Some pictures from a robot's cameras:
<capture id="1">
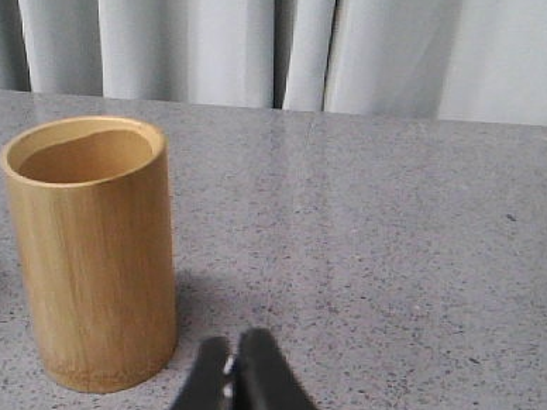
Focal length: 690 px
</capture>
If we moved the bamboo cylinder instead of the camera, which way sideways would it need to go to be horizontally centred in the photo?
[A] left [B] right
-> B
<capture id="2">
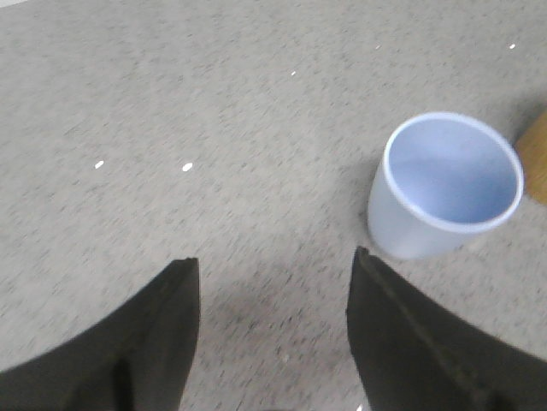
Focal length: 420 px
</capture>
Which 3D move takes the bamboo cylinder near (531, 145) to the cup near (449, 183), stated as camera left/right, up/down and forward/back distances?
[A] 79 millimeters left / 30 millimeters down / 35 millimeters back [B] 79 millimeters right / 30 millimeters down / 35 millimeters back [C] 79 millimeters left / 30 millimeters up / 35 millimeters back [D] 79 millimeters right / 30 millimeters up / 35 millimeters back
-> A
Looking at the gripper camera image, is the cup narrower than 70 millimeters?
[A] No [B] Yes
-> A
